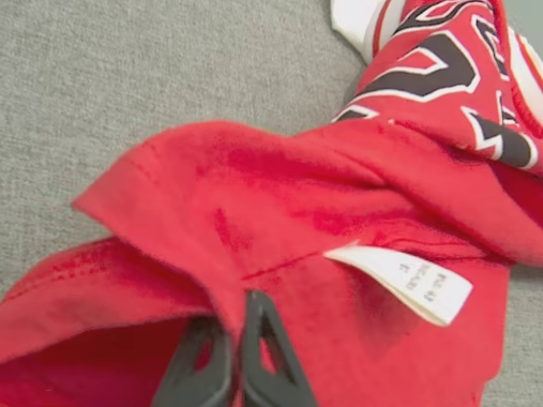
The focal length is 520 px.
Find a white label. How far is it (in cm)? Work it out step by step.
Pixel: (424, 283)
Edge pixels: (363, 246), (460, 308)
Apparent span = √((460 − 363)² + (308 − 246)²) = 115 px
True span ≈ 2.7 cm
Depth = focal length × true span ÷ apparent span = 520 × 2.7 ÷ 115 = 12.2 cm
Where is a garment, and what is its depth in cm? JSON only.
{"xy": [457, 174], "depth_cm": 17.6}
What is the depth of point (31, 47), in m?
0.167
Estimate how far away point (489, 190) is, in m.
0.187
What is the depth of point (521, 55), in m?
0.225
